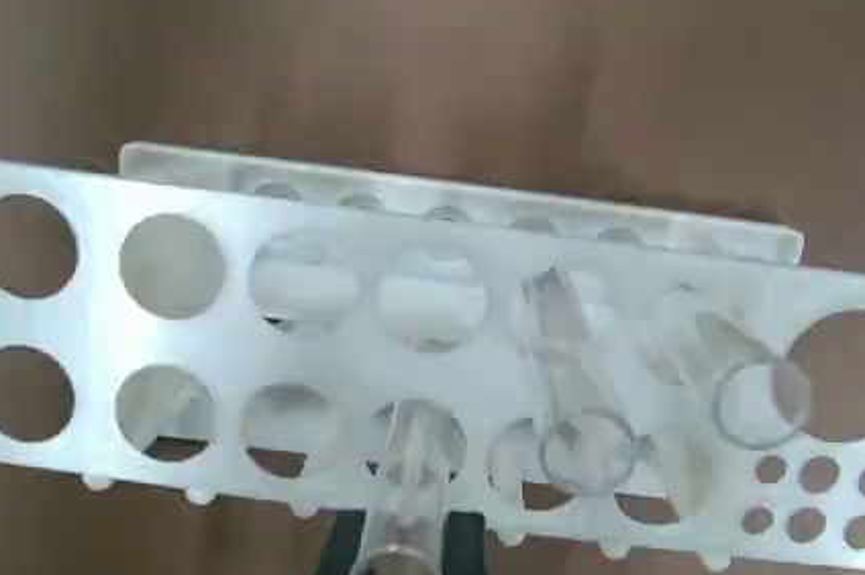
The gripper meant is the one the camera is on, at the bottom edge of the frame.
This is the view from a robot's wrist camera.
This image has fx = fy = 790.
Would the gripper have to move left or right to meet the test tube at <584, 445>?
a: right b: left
a
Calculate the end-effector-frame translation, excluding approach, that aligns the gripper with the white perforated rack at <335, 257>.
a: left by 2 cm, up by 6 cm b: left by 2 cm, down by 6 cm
a
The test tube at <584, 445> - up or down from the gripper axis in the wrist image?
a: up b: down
a
